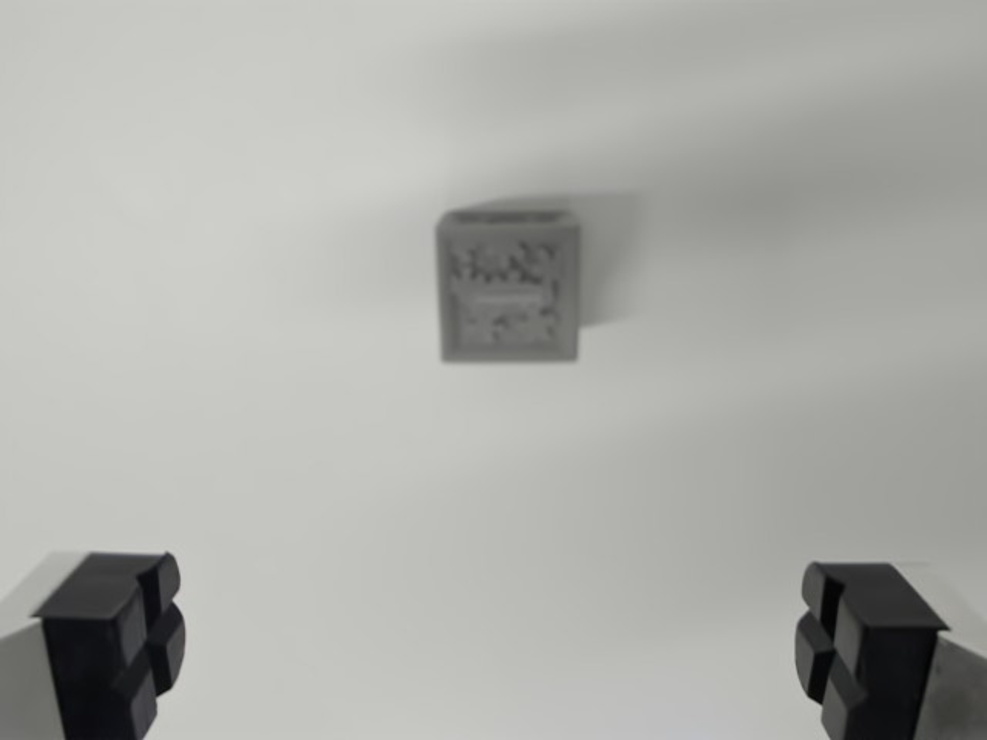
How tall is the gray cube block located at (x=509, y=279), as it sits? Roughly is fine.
I'd say 2 inches.
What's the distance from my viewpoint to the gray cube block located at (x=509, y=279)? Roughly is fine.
That's 12 inches.
